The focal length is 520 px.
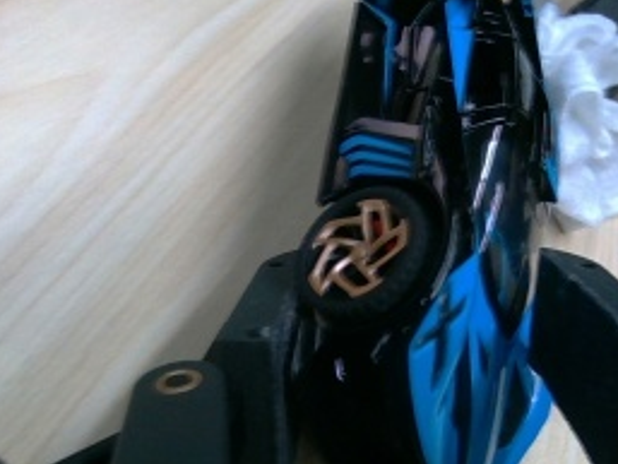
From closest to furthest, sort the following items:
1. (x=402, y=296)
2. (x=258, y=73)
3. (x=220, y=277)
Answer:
(x=402, y=296) → (x=220, y=277) → (x=258, y=73)

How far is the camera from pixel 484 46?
0.088 m

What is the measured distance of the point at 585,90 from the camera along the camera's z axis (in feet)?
0.408

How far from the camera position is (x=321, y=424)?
8.0 cm

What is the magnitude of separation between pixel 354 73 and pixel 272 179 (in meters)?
0.050

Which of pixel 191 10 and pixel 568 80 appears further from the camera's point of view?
pixel 191 10

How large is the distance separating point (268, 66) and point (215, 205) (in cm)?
5.2

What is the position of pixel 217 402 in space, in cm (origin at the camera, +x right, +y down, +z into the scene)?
(-1.0, 2.0, 6.1)

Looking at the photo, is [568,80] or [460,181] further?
[568,80]

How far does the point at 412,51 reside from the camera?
9.0 centimetres

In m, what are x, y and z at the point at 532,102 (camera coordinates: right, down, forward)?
(0.040, -0.023, 0.090)

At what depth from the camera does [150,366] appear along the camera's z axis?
0.354 feet

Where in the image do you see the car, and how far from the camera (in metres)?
(472, 207), 0.076 metres

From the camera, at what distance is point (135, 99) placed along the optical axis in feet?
0.456

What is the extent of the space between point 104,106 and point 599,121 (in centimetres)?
12.4

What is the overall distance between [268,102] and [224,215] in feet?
0.131

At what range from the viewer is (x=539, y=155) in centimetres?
9.0

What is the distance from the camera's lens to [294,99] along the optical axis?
155mm
